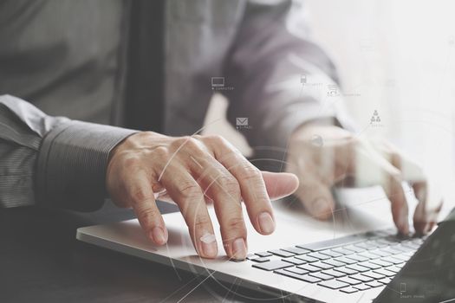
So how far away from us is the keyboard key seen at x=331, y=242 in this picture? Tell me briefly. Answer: Roughly 83.5 cm.
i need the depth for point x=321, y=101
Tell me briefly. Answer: Roughly 84.6 cm from the viewpoint.
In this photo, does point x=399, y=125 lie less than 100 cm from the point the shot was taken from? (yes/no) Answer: yes
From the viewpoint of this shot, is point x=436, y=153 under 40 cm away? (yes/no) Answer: no
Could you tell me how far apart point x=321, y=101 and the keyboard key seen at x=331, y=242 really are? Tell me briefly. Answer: It's about 12.6 cm.
